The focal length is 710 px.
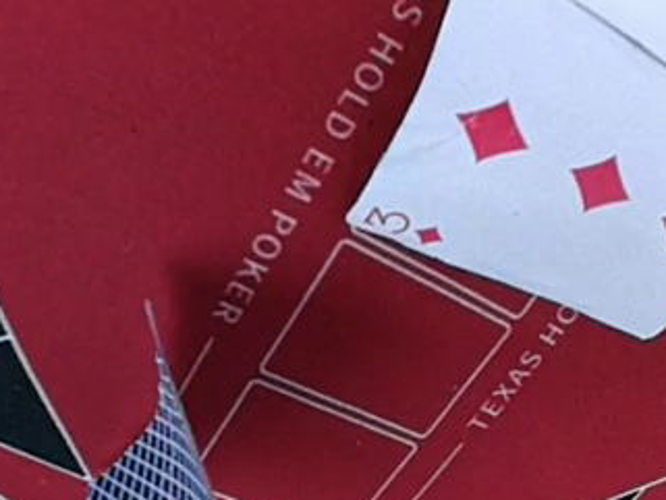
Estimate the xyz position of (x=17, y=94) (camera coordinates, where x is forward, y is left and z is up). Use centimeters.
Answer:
(11.8, 5.7, 2.9)

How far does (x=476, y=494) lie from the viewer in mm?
176

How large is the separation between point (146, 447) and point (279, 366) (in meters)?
0.034

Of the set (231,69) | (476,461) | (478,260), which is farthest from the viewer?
(476,461)

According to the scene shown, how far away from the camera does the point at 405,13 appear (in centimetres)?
12.3

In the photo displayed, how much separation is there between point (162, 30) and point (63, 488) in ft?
0.363

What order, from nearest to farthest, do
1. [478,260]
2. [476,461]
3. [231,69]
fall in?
[231,69]
[478,260]
[476,461]

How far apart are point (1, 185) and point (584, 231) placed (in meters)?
0.116

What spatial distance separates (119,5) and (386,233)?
6.6 cm

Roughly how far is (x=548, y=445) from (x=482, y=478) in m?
0.019

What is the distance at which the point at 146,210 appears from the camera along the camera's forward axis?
0.430 ft

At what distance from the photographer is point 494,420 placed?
16.5cm

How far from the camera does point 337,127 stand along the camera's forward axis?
130 mm

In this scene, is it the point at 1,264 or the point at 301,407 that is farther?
the point at 301,407

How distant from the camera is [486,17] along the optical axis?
0.120 m

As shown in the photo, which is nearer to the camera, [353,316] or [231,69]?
[231,69]

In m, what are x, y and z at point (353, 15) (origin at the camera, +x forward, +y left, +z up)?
(0.122, -0.004, 0.042)

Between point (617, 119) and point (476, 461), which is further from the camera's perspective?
point (476, 461)

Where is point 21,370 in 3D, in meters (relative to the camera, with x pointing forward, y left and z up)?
(0.141, 0.067, -0.026)

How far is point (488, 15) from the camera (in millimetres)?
120

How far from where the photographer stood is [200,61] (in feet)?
0.398

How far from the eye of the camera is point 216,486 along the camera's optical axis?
16.2 centimetres

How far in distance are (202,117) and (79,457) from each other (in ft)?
0.281
